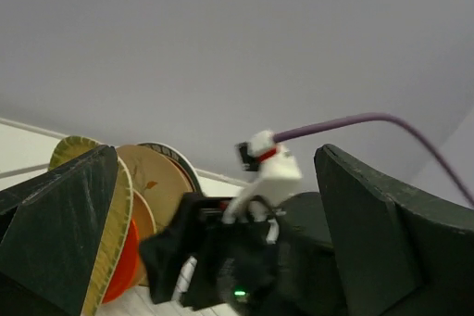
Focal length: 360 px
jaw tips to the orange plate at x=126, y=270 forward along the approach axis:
5.1cm.
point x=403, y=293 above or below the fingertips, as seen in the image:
Below.
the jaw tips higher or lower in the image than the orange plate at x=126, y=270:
Higher.
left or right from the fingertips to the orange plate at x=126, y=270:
Left.
